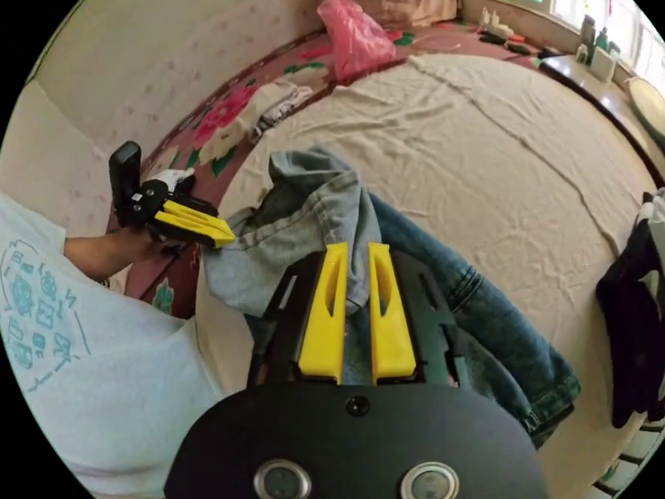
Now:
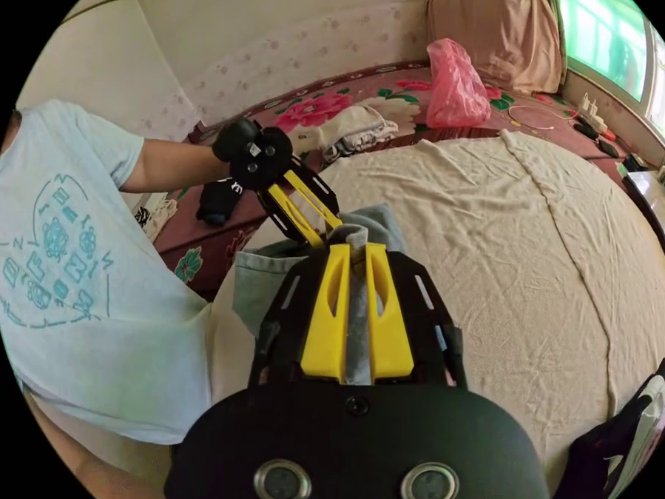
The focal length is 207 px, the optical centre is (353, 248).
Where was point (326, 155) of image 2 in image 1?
[252, 139]
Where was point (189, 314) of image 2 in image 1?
[173, 328]
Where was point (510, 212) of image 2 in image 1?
[437, 114]
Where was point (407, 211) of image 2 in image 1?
[343, 147]
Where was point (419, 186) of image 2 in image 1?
[346, 123]
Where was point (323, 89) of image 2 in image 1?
[231, 88]
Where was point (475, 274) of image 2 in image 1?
[424, 171]
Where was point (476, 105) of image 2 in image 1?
[379, 46]
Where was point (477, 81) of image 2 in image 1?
[374, 26]
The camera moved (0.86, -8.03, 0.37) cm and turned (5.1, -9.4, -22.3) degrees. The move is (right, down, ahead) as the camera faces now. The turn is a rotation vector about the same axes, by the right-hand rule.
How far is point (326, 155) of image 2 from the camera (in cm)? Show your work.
Same point in image 1: (252, 139)
Lens distortion: too large to triangulate
Depth by eye ~ 68.8 cm
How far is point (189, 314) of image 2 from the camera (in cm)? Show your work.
Same point in image 1: (173, 328)
Lens distortion: too large to triangulate
Depth by eye ~ 34.6 cm
